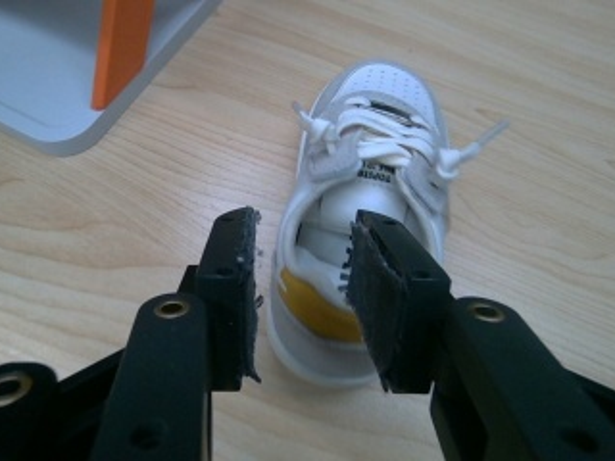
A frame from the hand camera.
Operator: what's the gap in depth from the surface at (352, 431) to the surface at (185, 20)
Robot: 7 cm
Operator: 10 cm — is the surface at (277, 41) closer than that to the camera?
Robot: no
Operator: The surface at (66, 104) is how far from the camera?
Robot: 21 cm
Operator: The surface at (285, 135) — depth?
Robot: 23 cm
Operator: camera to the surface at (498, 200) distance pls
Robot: 23 cm
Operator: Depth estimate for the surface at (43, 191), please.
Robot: 20 cm
